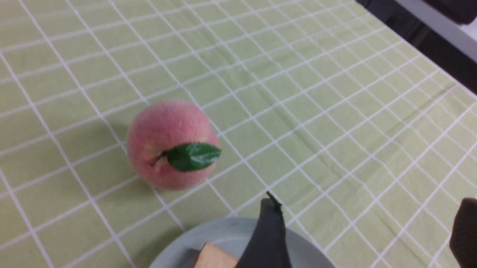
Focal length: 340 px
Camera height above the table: 29 cm
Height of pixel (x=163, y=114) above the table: 7 cm
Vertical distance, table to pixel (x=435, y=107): 0 cm
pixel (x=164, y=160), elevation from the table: 5 cm
